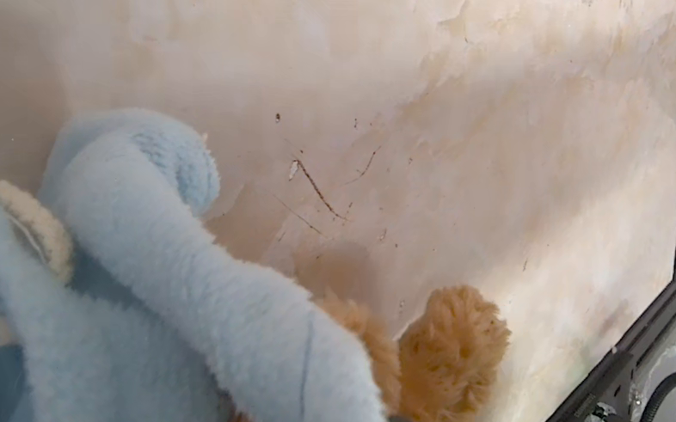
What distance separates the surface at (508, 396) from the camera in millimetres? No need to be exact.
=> 397 mm
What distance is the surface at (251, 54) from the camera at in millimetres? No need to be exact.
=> 200 mm
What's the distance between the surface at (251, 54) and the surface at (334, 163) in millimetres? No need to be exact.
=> 58 mm
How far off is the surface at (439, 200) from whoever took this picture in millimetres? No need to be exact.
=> 296 mm
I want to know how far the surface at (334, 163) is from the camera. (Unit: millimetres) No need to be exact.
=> 238 mm
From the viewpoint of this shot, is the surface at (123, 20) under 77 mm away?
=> no
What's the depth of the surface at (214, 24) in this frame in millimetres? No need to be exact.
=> 187 mm
